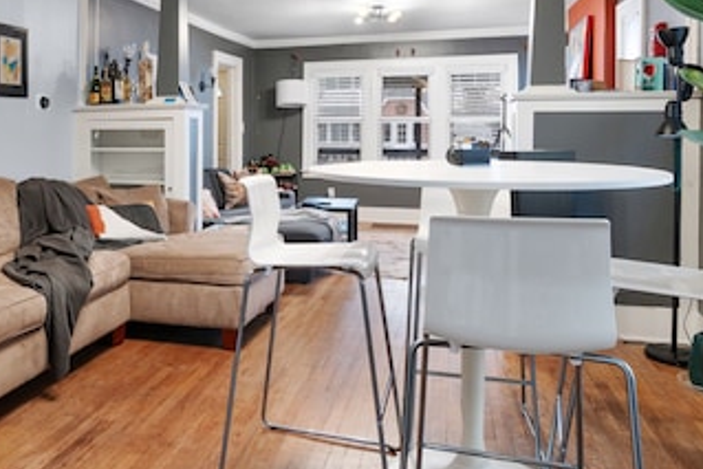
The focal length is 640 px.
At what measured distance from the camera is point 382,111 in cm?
836

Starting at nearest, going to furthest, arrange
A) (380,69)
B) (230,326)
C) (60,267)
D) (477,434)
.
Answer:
1. (477,434)
2. (60,267)
3. (230,326)
4. (380,69)

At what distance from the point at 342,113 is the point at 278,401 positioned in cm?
612

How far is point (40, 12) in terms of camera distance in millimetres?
3946

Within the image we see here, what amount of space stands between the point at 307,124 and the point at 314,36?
117 centimetres

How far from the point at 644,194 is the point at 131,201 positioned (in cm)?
302

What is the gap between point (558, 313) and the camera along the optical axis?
1520 millimetres

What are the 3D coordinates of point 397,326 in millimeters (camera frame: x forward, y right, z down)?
(3978, 235, 523)

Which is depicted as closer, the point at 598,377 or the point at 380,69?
the point at 598,377

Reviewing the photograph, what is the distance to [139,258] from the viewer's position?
3340mm

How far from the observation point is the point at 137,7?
521 centimetres

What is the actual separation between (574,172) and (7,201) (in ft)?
9.35

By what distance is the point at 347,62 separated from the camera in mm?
8274

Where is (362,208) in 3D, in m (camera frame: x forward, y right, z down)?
(8.57, 0.09, -0.37)

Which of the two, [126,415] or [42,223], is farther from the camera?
[42,223]

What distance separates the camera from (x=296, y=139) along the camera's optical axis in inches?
337

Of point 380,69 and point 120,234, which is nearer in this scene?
point 120,234

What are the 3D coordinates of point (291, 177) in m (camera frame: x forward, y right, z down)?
(7.98, -0.77, -0.73)

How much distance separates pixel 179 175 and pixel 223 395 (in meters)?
2.08

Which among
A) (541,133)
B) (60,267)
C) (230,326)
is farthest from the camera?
(541,133)

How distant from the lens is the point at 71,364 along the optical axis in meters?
2.99

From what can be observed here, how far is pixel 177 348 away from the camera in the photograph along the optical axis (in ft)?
11.0

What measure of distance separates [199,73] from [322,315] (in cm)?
368
